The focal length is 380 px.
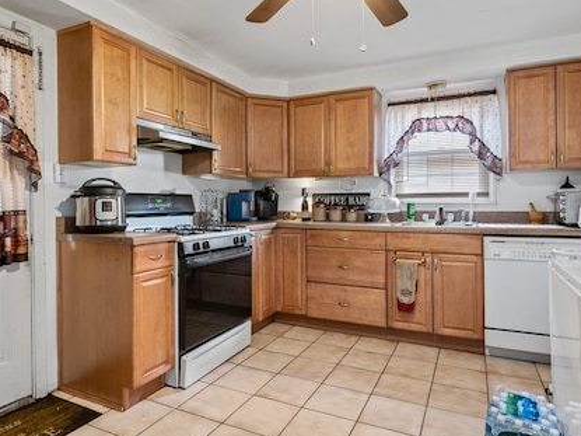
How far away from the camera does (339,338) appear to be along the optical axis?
10.8ft

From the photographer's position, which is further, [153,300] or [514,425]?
[153,300]

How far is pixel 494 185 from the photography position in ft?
11.2

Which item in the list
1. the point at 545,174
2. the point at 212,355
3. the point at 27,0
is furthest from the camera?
the point at 545,174

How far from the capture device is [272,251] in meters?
3.54

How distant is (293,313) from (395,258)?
111 cm

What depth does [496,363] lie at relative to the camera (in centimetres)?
277

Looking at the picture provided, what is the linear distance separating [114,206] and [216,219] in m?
1.42

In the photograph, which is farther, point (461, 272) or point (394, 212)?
point (394, 212)

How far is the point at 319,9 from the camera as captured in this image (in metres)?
2.46

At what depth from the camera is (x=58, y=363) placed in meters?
2.43

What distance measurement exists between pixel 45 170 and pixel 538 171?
3.76 meters

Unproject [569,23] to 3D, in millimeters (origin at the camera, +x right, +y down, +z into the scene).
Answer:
(1987, -1392, 2663)

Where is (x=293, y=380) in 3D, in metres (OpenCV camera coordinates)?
(0.02, 1.06, 2.51)

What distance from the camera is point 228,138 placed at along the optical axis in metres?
3.53

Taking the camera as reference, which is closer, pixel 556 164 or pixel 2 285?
pixel 2 285

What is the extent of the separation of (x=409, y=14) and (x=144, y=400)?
2989mm

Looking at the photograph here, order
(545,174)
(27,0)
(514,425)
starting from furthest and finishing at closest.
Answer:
(545,174)
(27,0)
(514,425)

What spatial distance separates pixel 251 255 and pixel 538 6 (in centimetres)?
265

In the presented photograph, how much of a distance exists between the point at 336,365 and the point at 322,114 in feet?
7.67

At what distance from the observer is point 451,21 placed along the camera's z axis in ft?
8.66

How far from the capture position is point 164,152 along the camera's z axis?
3201 millimetres

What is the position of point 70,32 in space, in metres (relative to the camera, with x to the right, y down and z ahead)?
(-1.38, -1.16, 2.32)
